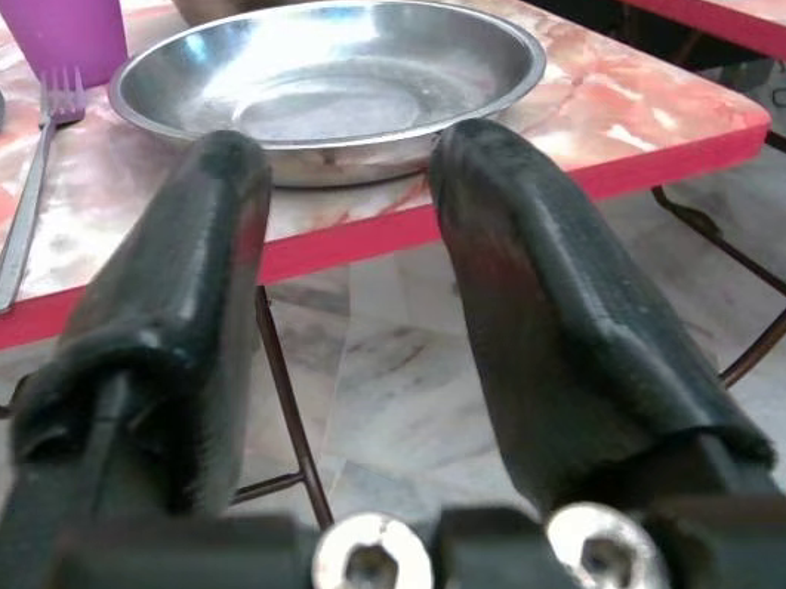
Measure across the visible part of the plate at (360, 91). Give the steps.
Physical size: about 17.5 cm
Endpoints: (111, 103), (536, 84)
Size in pixels = sqrt((536 - 111)^2 + (103 - 84)^2) = 425 px
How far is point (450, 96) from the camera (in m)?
0.29
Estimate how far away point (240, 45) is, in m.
0.32
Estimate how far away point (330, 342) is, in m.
1.28
